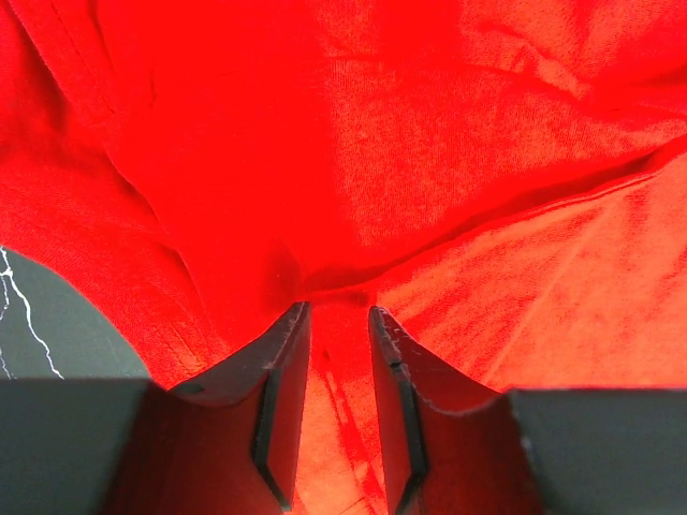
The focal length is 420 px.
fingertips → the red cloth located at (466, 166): 69 millimeters.
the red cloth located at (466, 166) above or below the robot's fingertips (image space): Above.
